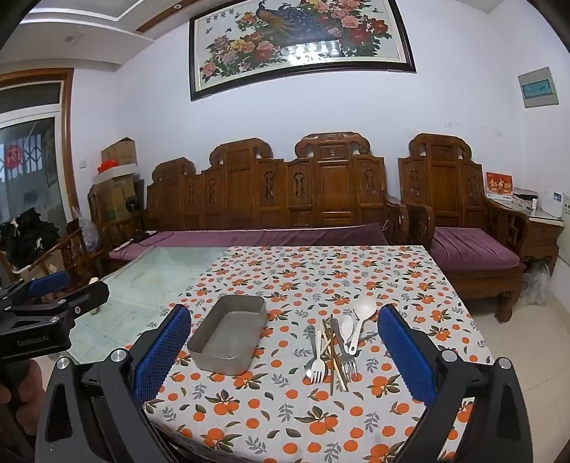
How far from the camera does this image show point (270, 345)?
1.472 ft

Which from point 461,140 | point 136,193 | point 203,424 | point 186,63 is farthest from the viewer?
point 136,193

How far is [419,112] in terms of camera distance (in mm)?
1269

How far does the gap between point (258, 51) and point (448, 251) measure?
6.174 feet

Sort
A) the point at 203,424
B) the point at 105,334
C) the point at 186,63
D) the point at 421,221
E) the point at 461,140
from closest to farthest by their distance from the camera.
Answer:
the point at 203,424
the point at 105,334
the point at 421,221
the point at 461,140
the point at 186,63

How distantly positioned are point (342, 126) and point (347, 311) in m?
1.34

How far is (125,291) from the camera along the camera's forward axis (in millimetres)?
707

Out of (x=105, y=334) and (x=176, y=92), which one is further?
(x=176, y=92)

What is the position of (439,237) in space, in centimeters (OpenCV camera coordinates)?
(87.7, 2.5, 109.3)

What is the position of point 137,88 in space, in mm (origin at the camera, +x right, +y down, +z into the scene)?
(-1577, -1569, 1738)

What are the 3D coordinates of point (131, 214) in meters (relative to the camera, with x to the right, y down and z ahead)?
(-1.432, -0.179, 1.802)

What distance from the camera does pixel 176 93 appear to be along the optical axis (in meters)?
1.67

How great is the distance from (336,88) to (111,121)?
246.1 centimetres

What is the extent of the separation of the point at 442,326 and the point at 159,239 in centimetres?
190.1

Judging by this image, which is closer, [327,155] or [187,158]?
[327,155]

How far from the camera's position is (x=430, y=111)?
123.9 centimetres

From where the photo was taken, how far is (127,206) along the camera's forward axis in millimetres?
1706

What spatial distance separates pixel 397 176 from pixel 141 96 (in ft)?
8.36

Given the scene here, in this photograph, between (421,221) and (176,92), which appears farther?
(176,92)

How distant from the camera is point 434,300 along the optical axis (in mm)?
502

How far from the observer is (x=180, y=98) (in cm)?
168.1

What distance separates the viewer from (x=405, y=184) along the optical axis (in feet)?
4.57

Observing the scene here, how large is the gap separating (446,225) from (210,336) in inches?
62.10
